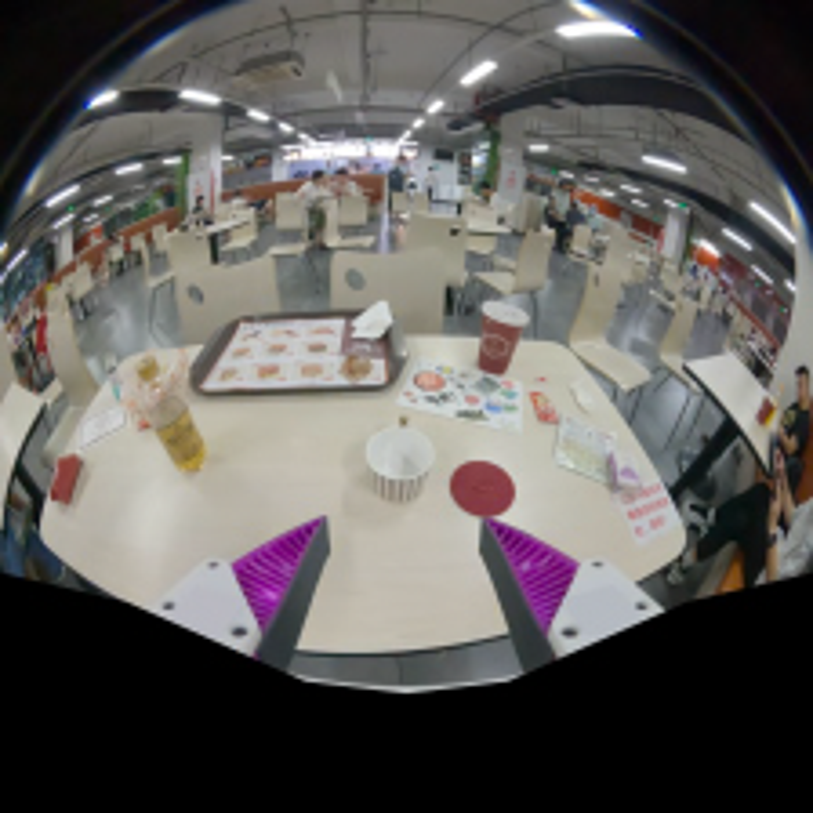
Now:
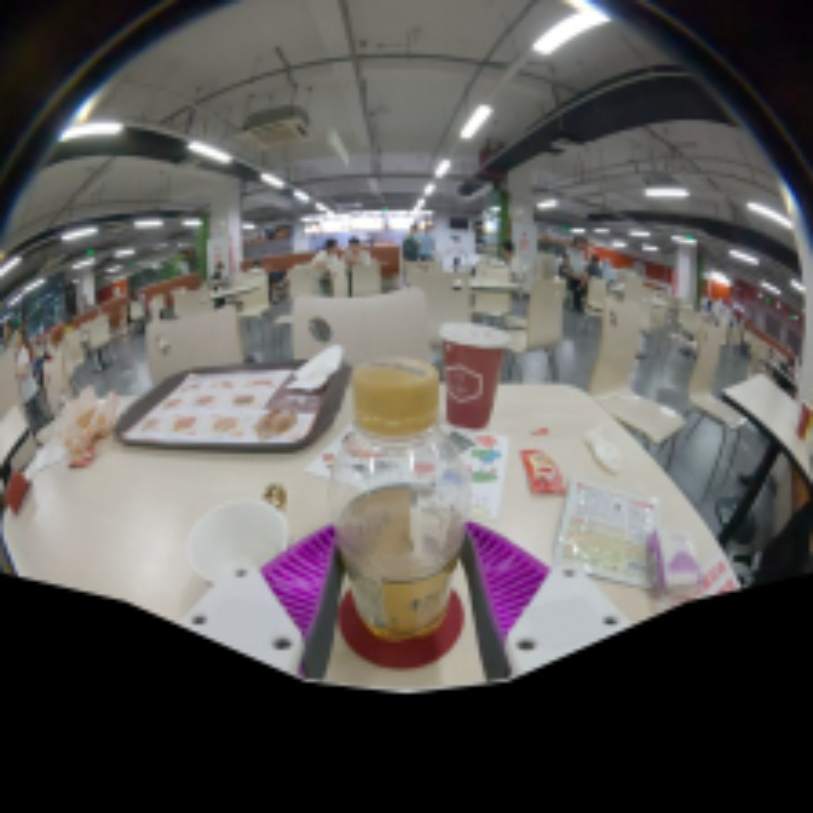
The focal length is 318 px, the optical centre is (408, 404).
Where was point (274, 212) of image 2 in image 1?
[254, 142]
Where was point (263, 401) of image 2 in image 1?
[335, 348]
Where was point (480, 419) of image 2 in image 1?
[503, 368]
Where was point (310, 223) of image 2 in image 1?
[290, 151]
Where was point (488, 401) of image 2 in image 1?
[509, 357]
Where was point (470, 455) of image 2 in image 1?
[499, 393]
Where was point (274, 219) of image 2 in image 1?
[253, 149]
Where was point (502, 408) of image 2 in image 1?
[517, 361]
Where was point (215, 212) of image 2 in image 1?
[197, 148]
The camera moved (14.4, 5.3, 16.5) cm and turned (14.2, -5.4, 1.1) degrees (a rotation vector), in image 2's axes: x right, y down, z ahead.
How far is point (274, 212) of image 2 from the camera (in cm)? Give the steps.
In image 1: (254, 142)
Lens distortion: too large to triangulate
Depth ≈ 631.5 cm
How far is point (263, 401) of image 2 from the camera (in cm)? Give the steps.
In image 1: (335, 348)
Lens distortion: too large to triangulate
Depth ≈ 47.3 cm
